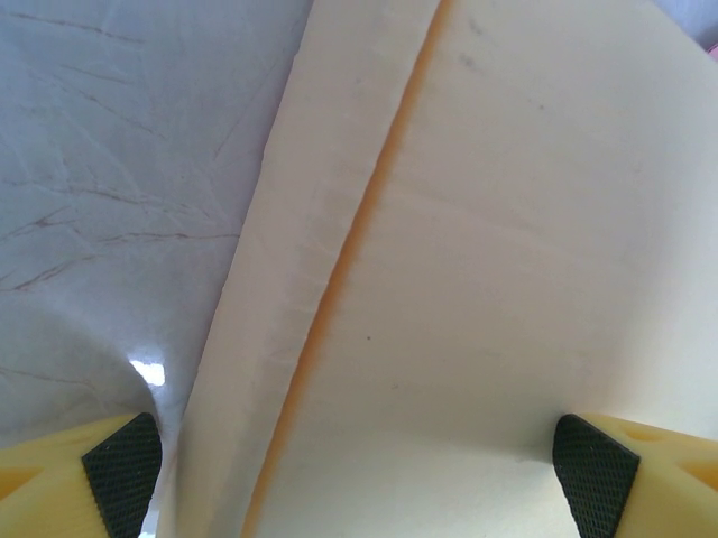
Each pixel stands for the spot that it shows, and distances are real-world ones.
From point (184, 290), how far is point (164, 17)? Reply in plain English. 1.9 inches
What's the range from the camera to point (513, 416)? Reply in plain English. Looks like 4.3 inches.
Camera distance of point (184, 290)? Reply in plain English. That's 3.5 inches.
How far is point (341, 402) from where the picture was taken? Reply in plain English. Depth: 3.4 inches.
